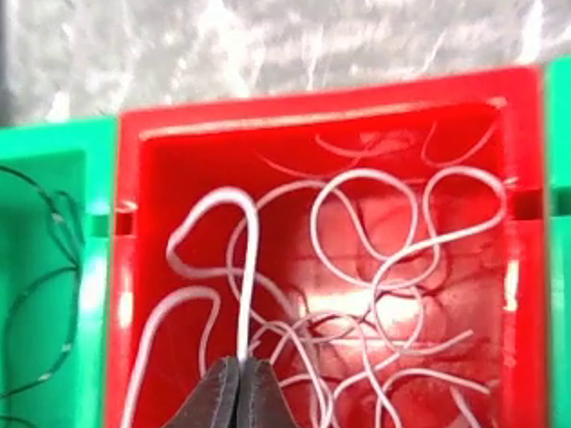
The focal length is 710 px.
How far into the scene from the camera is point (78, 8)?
0.34 m

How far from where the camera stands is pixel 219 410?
110 millimetres

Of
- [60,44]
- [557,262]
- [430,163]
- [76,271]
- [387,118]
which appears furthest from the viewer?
[60,44]

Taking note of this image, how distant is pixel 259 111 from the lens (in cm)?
20.1

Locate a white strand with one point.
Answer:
(244, 275)

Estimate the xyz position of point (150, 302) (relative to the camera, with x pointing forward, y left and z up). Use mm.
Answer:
(210, 40, -27)

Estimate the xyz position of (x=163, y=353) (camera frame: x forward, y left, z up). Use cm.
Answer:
(21.3, 3.7, -4.2)

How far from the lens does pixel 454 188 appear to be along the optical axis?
9.34 inches

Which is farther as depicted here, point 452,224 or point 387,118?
point 452,224

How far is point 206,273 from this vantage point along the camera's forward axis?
0.24 meters

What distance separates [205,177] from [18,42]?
6.60 inches

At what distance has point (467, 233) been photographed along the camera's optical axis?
237 millimetres

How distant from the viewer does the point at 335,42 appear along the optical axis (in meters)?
0.28

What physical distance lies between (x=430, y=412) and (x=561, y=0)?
0.15 meters

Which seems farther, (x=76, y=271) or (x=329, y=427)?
(x=76, y=271)

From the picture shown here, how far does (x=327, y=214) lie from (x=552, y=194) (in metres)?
0.11

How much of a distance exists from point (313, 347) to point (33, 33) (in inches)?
8.10

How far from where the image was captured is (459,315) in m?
0.24
